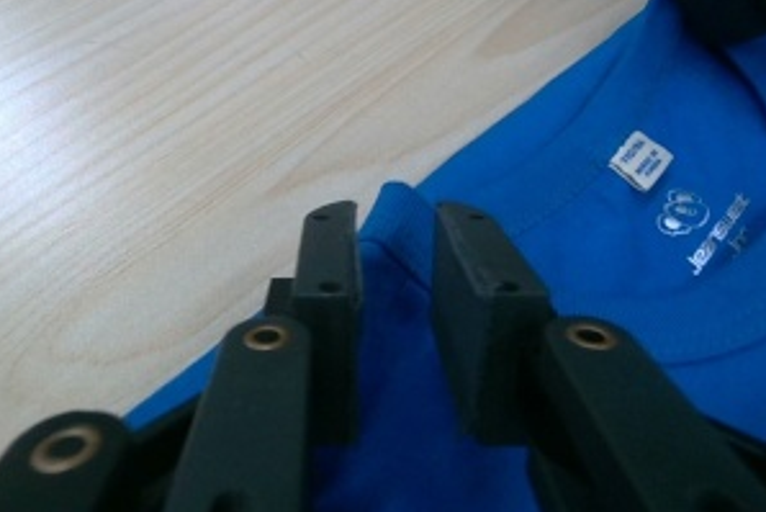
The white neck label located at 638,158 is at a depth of 5.7 in.
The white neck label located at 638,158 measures 0.5 in across.
